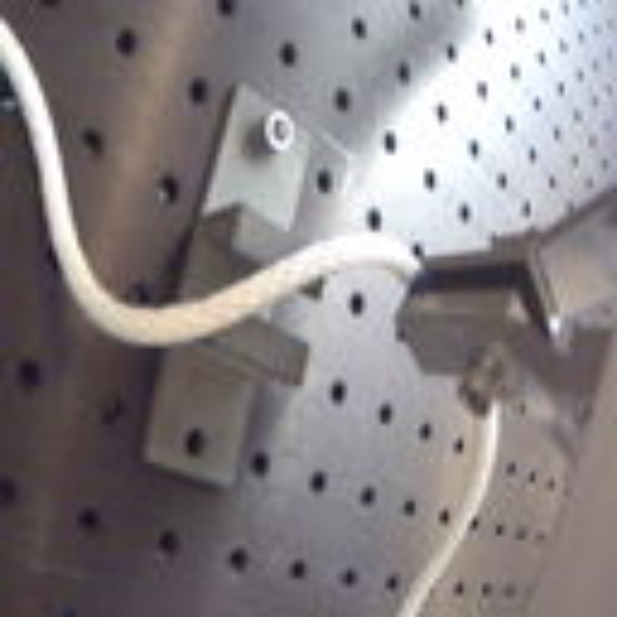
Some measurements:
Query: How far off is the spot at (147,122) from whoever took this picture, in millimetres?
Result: Roughly 135 millimetres from the viewpoint.
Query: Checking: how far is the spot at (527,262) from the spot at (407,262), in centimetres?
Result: About 3.6 centimetres apart.
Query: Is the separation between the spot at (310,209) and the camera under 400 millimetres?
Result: yes
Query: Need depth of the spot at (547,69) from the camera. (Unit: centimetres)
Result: Close to 27.0 centimetres.
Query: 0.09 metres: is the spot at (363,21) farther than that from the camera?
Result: yes
